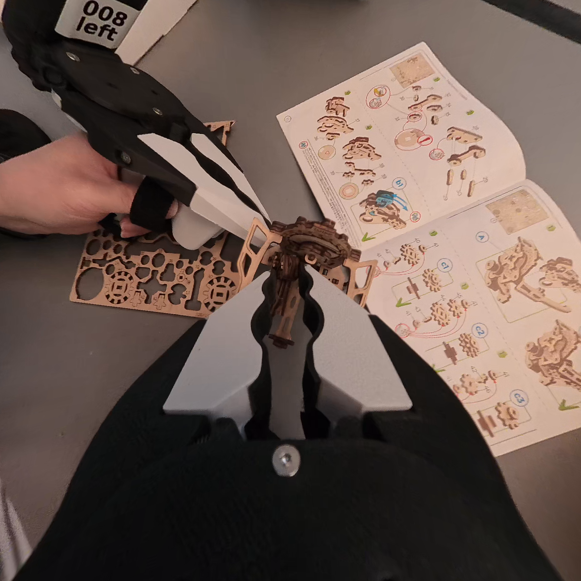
(1) Tell me if the surface at x=62, y=205 is nearer to the camera than 100mm.
A) No
B) Yes
Solution: A
(2) What distance is there between the surface at x=164, y=425 and the surface at x=213, y=398?
Solution: 13mm
(3) Assess if the surface at x=39, y=105 is at a larger distance from the camera than the surface at x=90, y=28.
A) No
B) Yes
Solution: B
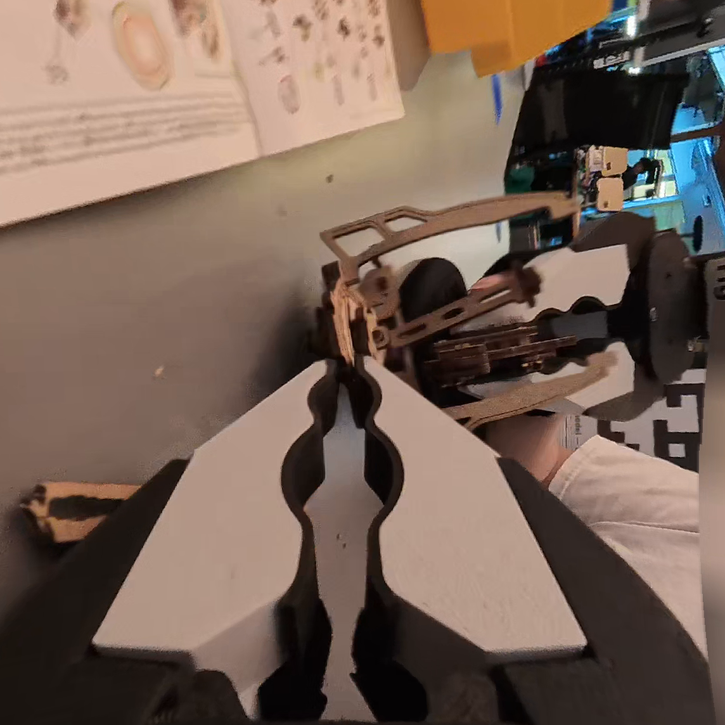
(4) Tell me if the surface at x=186, y=552 is nearer to the camera than 200mm.
A) Yes
B) No
Solution: A
(5) What distance is there between the surface at x=522, y=606 and the surface at x=186, y=552?
A) 79mm
B) 49mm
Solution: B
(6) Assess if the surface at x=696, y=18 is at a larger distance from the camera than the surface at x=522, y=606.
A) No
B) Yes
Solution: B
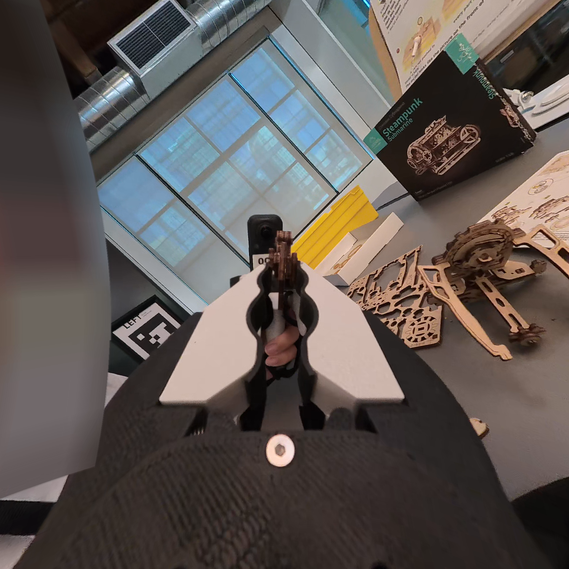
(7) Tell me if the surface at x=545, y=514 is nearer to the camera than 200mm.
A) Yes
B) No
Solution: A
(8) What distance is there between the surface at x=347, y=156 and the surface at x=545, y=514?
A) 3765mm
B) 7244mm
Solution: A
(9) Assess if the surface at x=433, y=102 is at a larger distance from the camera than the surface at x=147, y=35.
A) Yes
B) No
Solution: B
